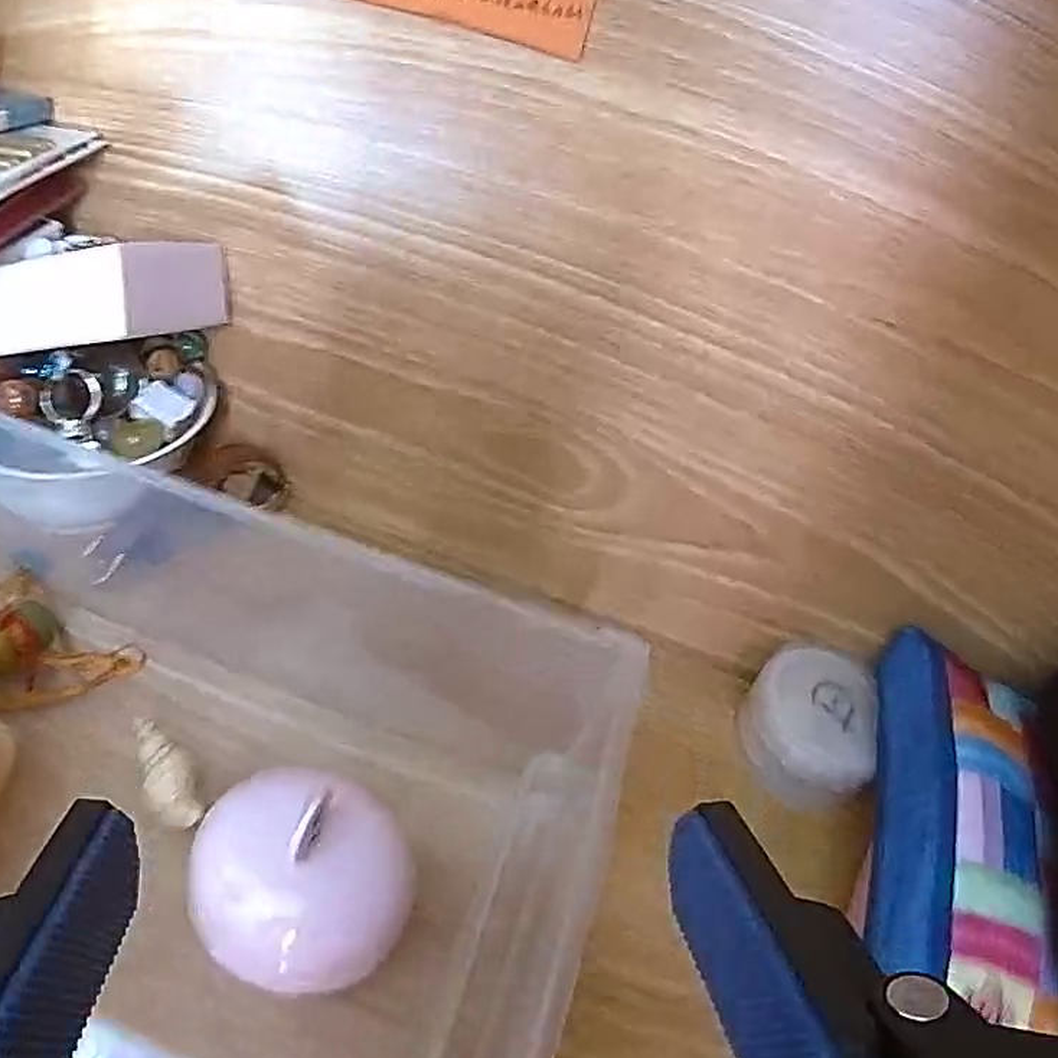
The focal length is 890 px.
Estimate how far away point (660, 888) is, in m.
0.28
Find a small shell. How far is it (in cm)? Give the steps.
Location: (165, 768)
Edge pixels: (149, 720), (183, 830)
Apparent size = sqrt((183 - 149)**2 + (830 - 720)**2) = 115 px
Real size ~ 3.7 cm
Distance = focal length * real size / apparent size = 890 * 3.7 / 115 = 28.6 cm
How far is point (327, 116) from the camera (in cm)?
28.8
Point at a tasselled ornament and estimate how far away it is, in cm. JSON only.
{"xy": [25, 642], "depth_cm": 28.6}
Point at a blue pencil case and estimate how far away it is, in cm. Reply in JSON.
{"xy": [969, 833], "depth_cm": 23.4}
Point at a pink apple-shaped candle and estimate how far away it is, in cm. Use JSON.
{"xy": [301, 879], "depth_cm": 21.7}
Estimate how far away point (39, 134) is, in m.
0.30
